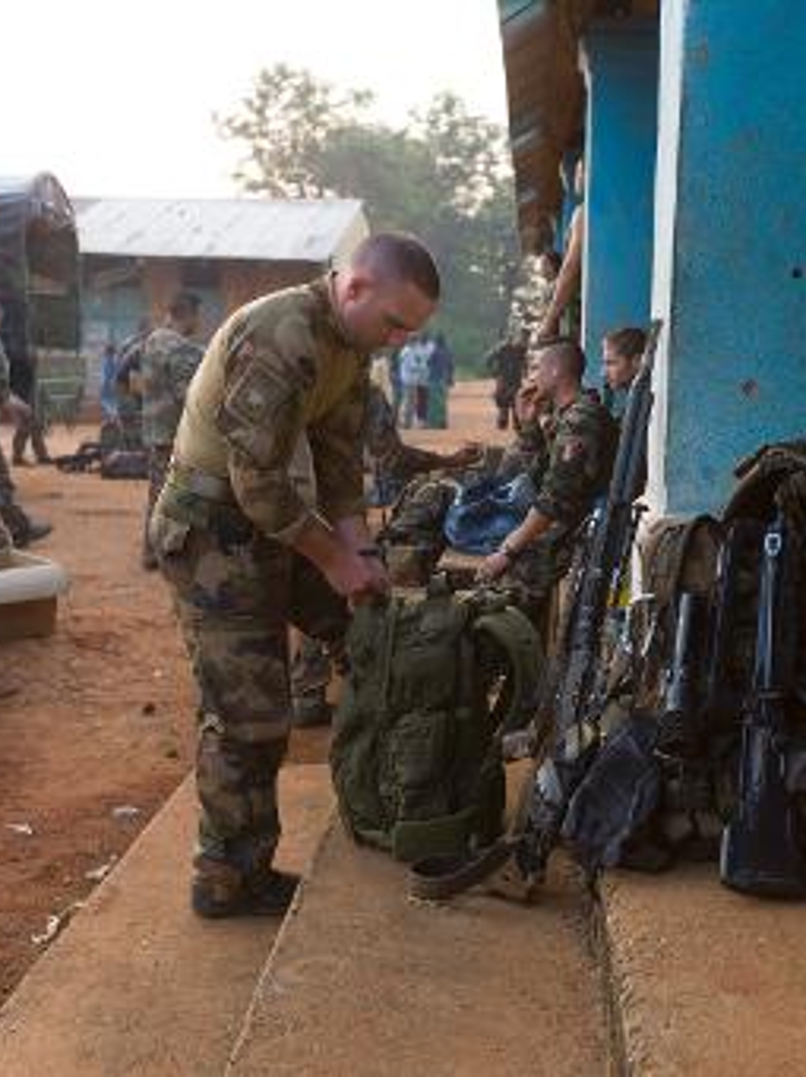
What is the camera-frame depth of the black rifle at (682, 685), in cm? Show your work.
Edge pixels: (689, 591), (673, 758)
Real size across the line of sight ≈ 35.4 cm
Size in pixels = √((689 − 673)² + (758 − 591)²) = 168 px
Focal length ≈ 1440 px
Depth = focal length × real size / size in pixels = 1440 × 35.4 / 168 = 303.4 cm
